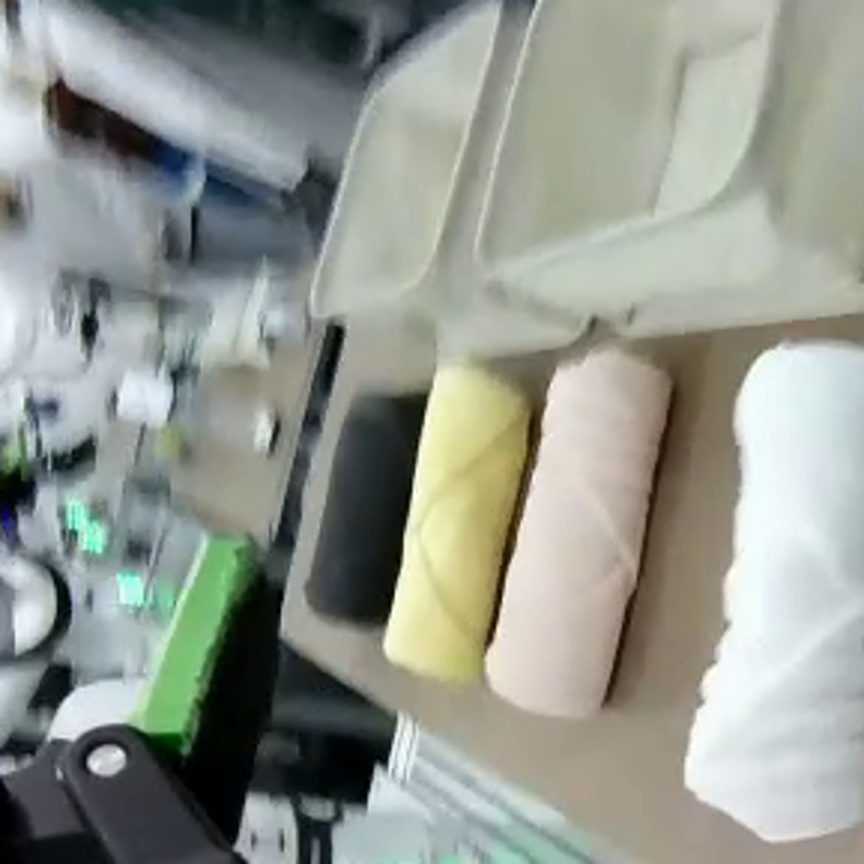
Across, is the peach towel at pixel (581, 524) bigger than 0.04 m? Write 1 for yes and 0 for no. 1
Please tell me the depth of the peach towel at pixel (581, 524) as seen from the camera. Roughly 0.616 m
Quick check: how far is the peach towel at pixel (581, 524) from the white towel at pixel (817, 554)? Roughly 0.209 m
